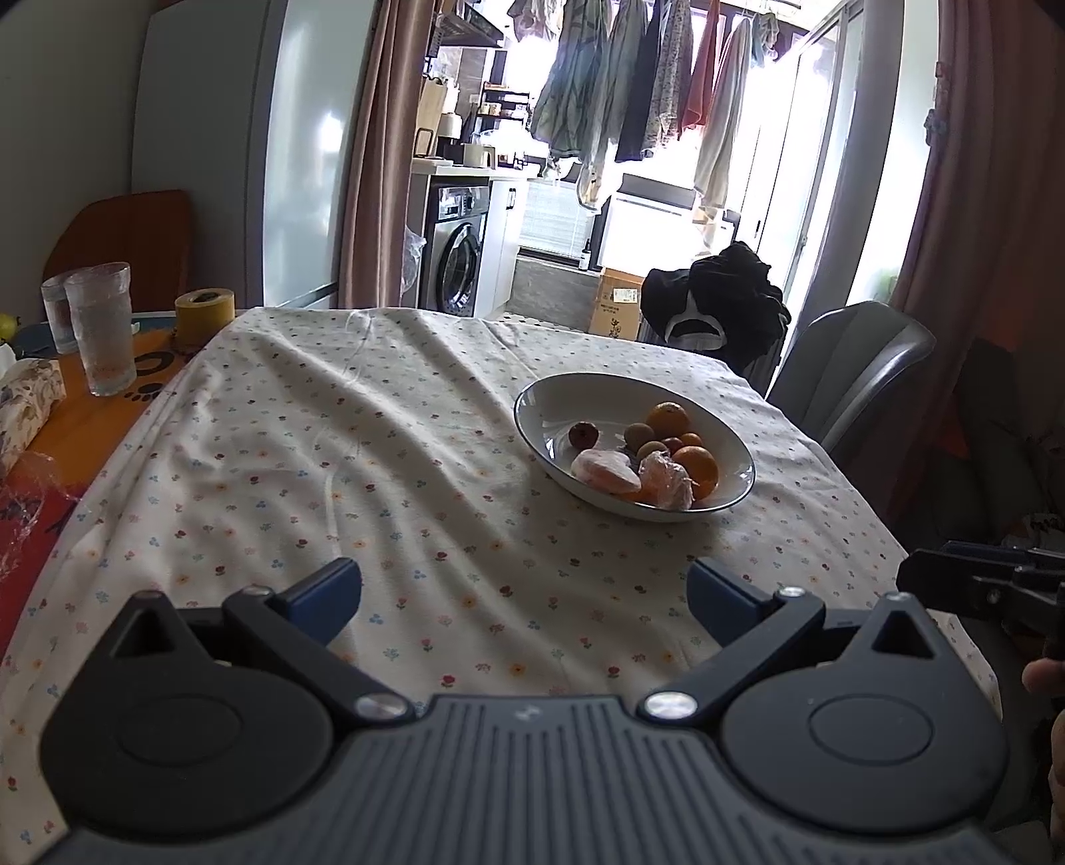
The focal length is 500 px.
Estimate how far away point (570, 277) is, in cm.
281.4
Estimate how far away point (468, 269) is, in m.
2.117
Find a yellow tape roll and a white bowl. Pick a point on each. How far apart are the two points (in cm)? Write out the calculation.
Yellow tape roll: pixel (205, 311), depth ≈ 48.3 cm
White bowl: pixel (552, 404), depth ≈ 44.5 cm
Offset in the image plane ≈ 42.2 cm
Depth offset = 48.3 − 44.5 = 3.8 cm
Distance = √(offset in the image plane² + depth offset²) = √(42.2² + 3.8²) = 42.4 cm
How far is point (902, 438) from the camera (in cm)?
110.9
